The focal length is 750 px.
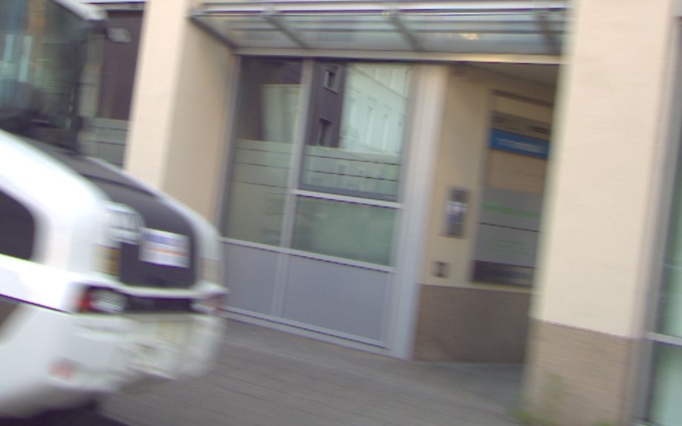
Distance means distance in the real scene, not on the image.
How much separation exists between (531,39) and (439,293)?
2.77 m

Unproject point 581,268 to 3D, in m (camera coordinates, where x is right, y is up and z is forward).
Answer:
(1.77, -0.39, 6.10)

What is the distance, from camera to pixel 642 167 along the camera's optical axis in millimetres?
5970

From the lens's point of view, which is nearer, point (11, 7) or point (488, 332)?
point (11, 7)

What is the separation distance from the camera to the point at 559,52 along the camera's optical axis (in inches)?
280

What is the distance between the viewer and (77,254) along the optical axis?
2.86m

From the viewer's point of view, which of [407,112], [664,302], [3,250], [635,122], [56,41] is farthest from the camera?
[407,112]

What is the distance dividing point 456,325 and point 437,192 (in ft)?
4.37

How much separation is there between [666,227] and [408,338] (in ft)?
8.76

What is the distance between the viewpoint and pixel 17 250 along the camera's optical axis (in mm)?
2927

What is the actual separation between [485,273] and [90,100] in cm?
510

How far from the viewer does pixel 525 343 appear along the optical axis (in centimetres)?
860

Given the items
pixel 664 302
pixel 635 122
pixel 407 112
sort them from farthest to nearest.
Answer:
pixel 407 112, pixel 664 302, pixel 635 122

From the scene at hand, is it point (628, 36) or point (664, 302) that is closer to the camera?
point (628, 36)

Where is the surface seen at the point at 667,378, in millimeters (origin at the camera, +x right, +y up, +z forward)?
(2486, -1223, 6417)

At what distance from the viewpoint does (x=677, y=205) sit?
6430 mm

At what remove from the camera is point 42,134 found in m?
3.57

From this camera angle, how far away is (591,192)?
240 inches

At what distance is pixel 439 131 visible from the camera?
7.75 meters

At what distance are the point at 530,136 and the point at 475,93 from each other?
2.81 ft

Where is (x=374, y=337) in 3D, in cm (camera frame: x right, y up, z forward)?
(31, -121, 790)

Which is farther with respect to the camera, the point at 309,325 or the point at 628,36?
the point at 309,325

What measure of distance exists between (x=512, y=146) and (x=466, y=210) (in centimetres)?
87
